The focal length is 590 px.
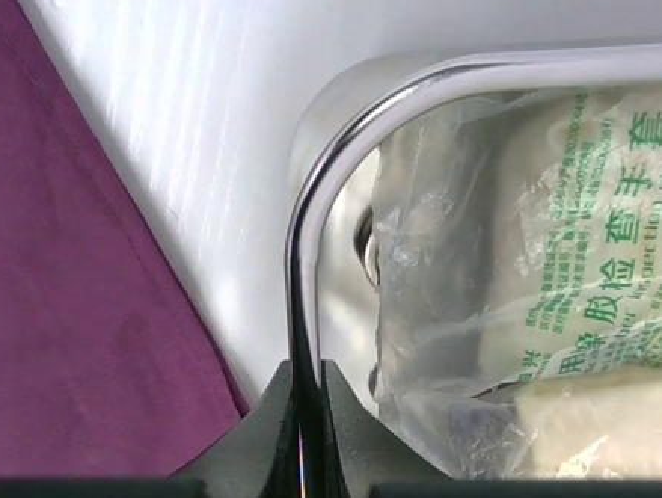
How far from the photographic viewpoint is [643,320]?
14.3 cm

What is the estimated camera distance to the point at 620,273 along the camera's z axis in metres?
0.138

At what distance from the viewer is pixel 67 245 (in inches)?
5.86

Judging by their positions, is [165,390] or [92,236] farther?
[165,390]

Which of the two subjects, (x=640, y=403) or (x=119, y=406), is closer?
(x=640, y=403)

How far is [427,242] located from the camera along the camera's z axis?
0.144 m

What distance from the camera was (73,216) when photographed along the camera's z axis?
0.146 m

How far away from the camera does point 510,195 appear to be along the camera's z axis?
0.135 metres

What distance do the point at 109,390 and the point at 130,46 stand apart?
10.0 centimetres

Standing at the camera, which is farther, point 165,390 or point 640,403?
point 165,390

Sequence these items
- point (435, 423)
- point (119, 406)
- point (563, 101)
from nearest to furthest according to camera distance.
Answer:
point (563, 101), point (435, 423), point (119, 406)

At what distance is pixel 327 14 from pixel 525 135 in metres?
0.054

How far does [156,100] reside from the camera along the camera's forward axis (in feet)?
0.461

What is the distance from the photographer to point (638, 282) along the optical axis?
139 millimetres

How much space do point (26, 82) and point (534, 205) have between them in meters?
0.117

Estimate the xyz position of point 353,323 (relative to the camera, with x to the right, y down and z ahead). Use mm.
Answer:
(7, 22, 170)

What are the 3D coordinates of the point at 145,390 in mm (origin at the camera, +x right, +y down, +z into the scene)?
(-58, 44, 177)

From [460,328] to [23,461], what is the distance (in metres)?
0.141

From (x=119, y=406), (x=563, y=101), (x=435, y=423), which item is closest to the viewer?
(x=563, y=101)

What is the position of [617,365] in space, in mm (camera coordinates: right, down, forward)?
(74, 30, 149)

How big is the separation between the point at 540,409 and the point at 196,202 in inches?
4.05

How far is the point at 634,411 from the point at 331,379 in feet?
0.268

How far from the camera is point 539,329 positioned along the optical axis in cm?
14.2
